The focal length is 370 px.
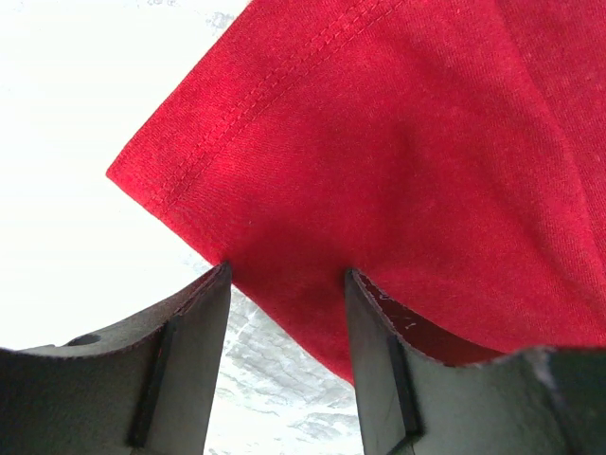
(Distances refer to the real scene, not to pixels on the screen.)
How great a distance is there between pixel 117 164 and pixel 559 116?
0.505 ft

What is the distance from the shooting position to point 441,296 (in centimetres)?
15.1

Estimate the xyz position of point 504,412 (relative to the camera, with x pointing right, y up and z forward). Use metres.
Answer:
(0.021, -0.019, 0.039)

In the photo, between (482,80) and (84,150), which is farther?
(84,150)

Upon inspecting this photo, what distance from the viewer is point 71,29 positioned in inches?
4.91

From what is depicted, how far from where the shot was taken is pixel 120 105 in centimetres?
13.4

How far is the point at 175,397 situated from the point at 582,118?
0.147 m

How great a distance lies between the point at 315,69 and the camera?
12.1 cm

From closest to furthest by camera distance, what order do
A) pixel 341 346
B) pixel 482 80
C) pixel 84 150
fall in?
pixel 482 80, pixel 84 150, pixel 341 346

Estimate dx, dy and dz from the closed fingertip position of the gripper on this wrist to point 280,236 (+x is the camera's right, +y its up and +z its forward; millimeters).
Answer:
(-2, 15, -4)

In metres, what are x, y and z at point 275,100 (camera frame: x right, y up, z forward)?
(-0.009, 0.044, 0.126)

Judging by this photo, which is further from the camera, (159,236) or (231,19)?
(159,236)

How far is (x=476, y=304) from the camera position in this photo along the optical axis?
15.1cm

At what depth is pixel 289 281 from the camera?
154 mm

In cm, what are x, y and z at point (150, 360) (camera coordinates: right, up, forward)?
(-3.0, -2.6, 7.3)

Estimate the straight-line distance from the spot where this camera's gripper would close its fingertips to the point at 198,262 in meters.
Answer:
0.040

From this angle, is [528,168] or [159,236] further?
[159,236]

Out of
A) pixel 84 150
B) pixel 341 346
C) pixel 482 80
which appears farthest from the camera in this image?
pixel 341 346

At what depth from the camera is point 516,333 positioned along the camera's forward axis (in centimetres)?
15.5

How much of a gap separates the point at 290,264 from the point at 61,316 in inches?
4.80

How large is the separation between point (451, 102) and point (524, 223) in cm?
5.3

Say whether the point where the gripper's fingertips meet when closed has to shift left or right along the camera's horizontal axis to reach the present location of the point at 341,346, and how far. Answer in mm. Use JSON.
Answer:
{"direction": "right", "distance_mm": 24}

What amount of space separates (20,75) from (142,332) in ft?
0.381

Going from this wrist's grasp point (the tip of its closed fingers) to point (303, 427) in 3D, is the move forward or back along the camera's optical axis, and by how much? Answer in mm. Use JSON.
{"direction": "forward", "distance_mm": 47}

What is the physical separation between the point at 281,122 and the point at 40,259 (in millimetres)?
129

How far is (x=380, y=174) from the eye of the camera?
133 millimetres

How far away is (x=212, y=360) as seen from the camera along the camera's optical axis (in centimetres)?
12.0
